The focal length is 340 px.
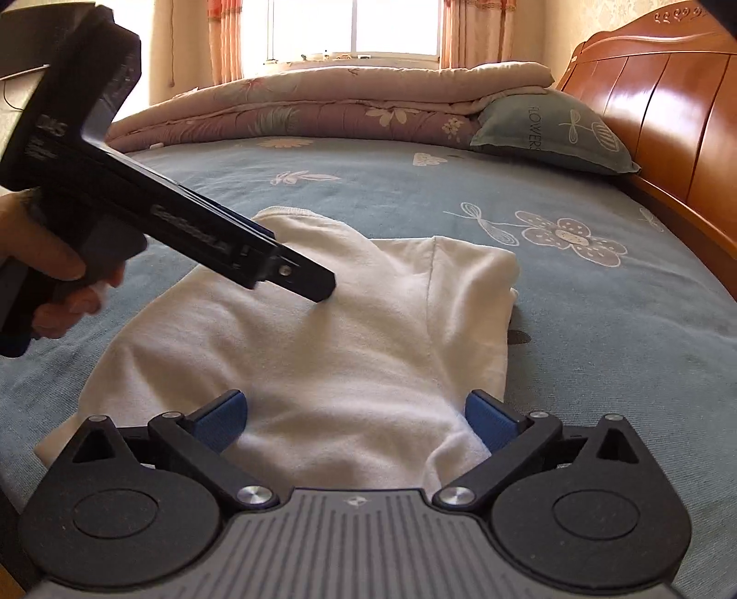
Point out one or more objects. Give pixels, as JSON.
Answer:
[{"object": "bright window", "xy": [350, 27]}]

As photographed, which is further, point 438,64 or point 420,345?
point 438,64

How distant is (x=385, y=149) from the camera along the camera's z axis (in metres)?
0.718

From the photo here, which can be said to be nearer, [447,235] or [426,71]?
[447,235]

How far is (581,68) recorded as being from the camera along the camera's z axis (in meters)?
0.913

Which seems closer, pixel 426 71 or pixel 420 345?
pixel 420 345

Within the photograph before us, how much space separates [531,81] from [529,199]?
54.6 cm

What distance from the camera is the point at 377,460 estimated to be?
0.116 meters

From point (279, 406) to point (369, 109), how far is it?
95.0 centimetres

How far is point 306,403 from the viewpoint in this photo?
135 mm

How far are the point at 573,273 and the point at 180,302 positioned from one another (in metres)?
0.325

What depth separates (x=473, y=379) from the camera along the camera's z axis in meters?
0.144

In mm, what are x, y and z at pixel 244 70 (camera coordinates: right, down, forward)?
(-868, -1912, 2056)

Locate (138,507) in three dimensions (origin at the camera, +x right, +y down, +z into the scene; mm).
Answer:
(-40, 35, 47)

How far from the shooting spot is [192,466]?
64mm

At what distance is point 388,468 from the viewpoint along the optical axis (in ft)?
0.371

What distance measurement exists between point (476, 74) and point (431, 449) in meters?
0.987

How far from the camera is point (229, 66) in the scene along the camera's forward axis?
200.7 centimetres
